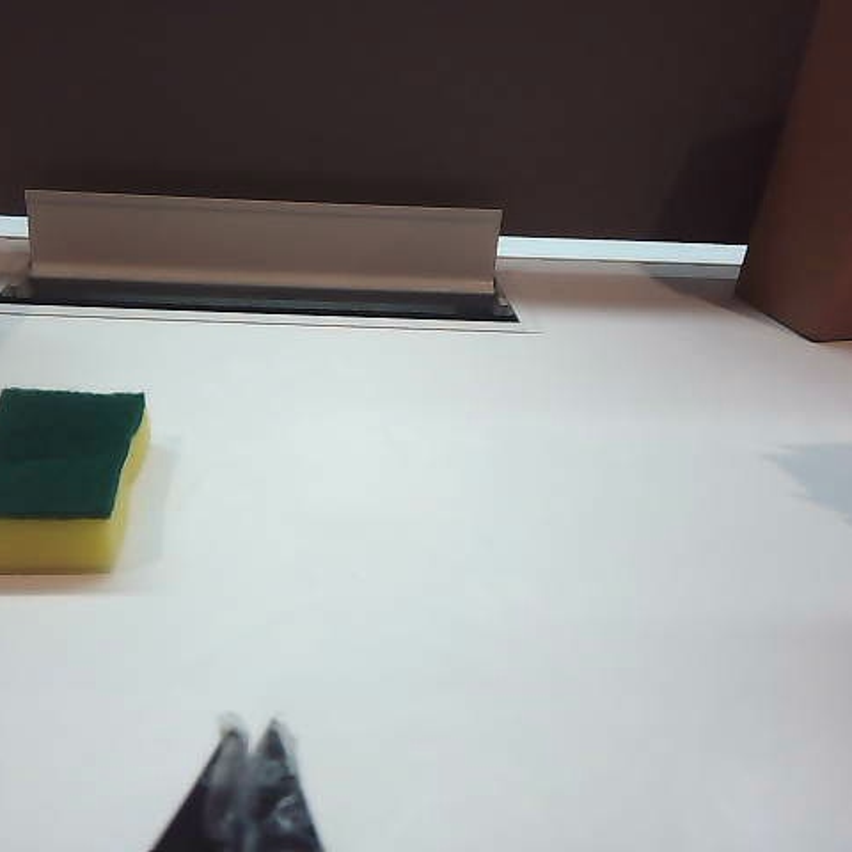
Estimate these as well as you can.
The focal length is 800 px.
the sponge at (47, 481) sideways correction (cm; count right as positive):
-11
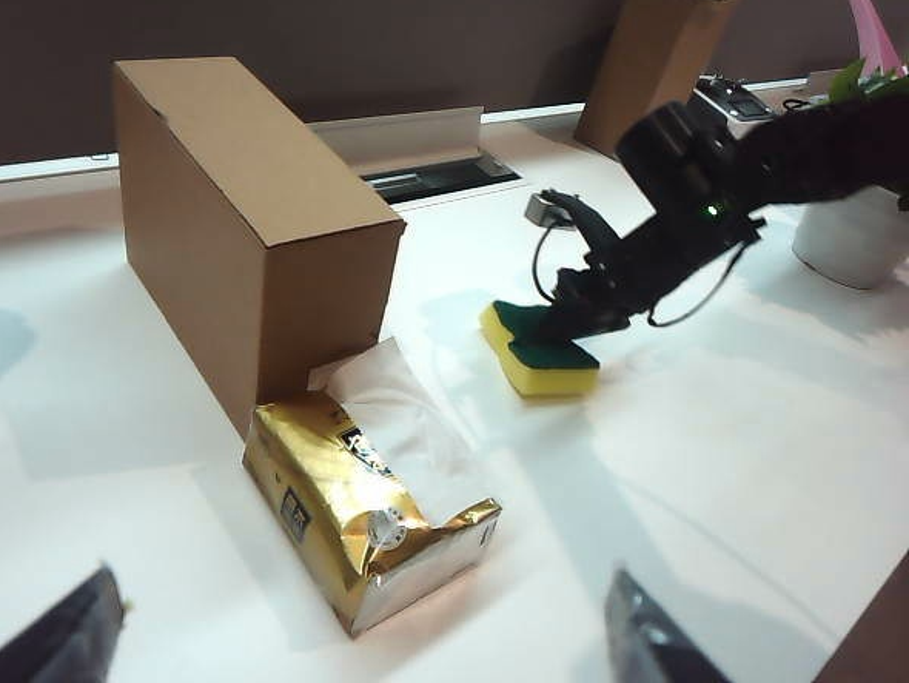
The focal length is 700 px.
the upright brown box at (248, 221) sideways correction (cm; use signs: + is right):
-9
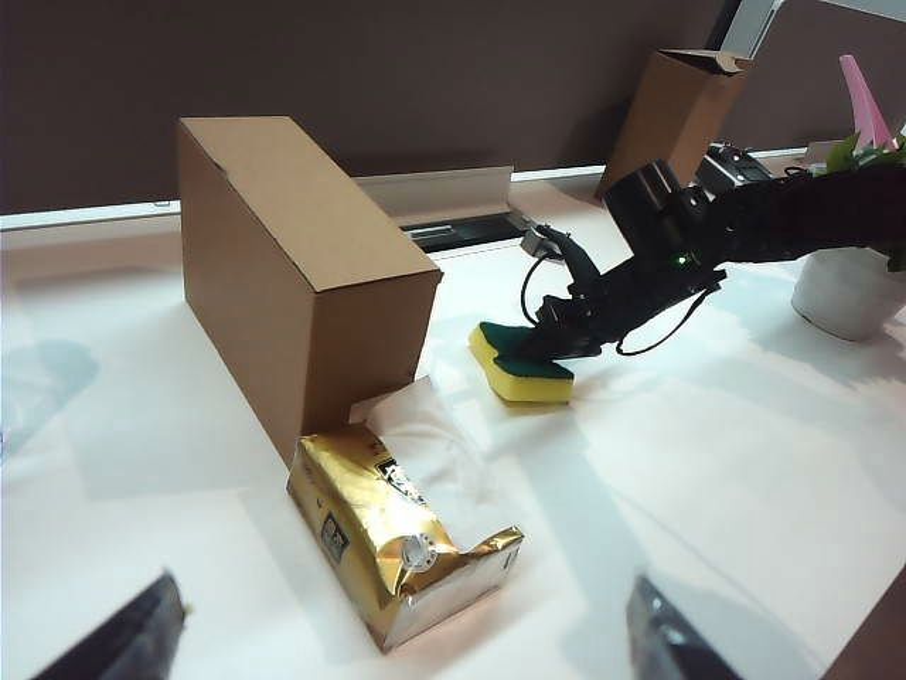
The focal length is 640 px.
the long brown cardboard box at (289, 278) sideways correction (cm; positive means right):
-10
